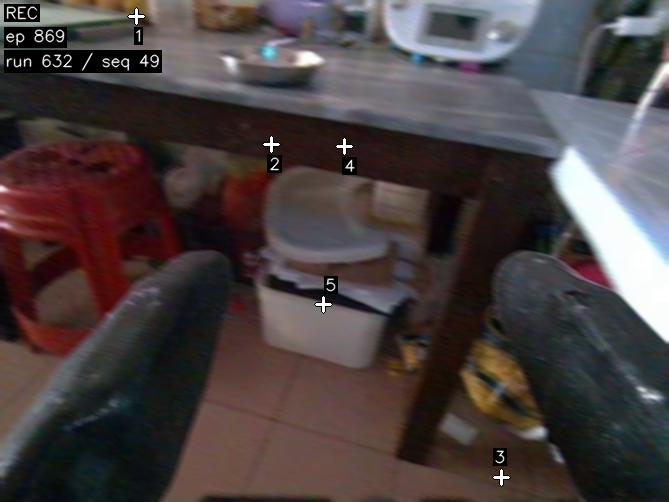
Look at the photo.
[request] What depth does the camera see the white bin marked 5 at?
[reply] 89.5 cm
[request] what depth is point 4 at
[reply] 51.0 cm
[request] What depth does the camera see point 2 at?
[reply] 53.5 cm
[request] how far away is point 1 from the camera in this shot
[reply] 79.1 cm
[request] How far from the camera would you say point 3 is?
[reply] 82.8 cm
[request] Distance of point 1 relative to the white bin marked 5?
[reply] 66.6 cm
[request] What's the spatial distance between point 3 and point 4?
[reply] 72.5 cm
